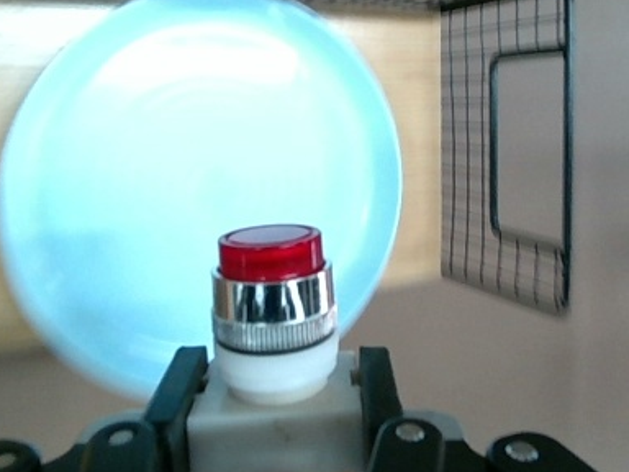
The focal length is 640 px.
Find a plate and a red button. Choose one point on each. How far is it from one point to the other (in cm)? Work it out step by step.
Plate: pixel (210, 112), depth ≈ 30.9 cm
Red button: pixel (282, 251), depth ≈ 13.5 cm
Offset in the image plane ≈ 6.0 cm
Depth offset = 30.9 - 13.5 = 17.4 cm
Distance = √(offset in the image plane² + depth offset²) = √(6.0² + 17.4²) = 18.4 cm
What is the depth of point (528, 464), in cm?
10.4
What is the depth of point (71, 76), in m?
0.279
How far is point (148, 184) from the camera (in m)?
0.297
